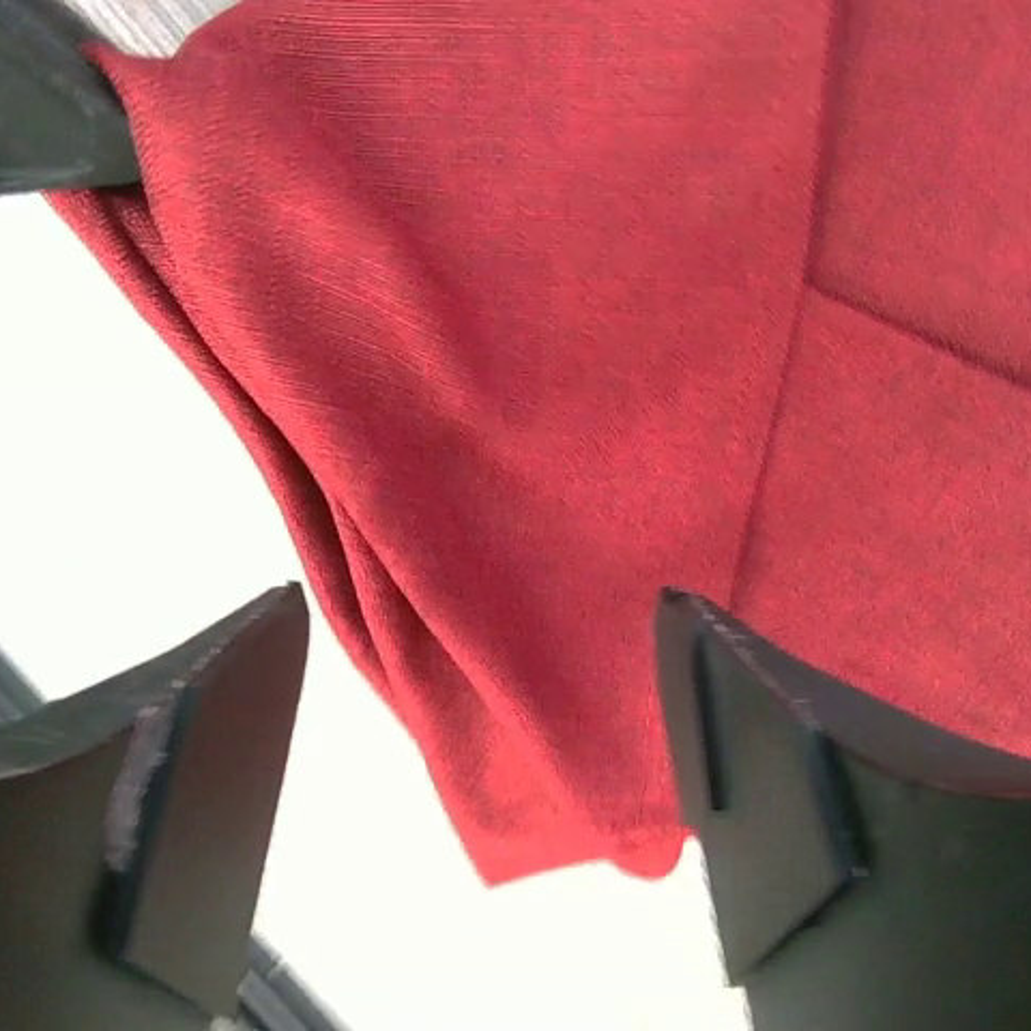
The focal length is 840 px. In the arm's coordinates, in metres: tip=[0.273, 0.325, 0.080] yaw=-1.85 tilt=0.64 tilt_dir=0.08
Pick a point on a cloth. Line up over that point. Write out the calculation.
Cloth: at (763, 306)
Going straight down, the gripper lands at: (540, 533)
Error right in the image: about 0.046 m
Error up in the image: about 0.052 m
Image right, in the arm's axes = (cos(yaw), sin(yaw)) = (cos(-1.85), sin(-1.85)) = (-0.276, -0.961)
Image up, in the arm's axes = (-sin(yaw), cos(yaw)) = (0.961, -0.276)
Move = error right * image right + error up * image up = 0.046 * (-0.276, -0.961) + 0.052 * (0.961, -0.276) = (0.037, -0.059) m
New position = tip + move = (0.273, 0.325) + (0.037, -0.059) = (0.310, 0.266) m
Distance to move = sqrt(0.037^2 + (-0.059)^2) = 0.070 m
Lined up before moving (within 0.02 m)? 0.070 >= 0.02, so no
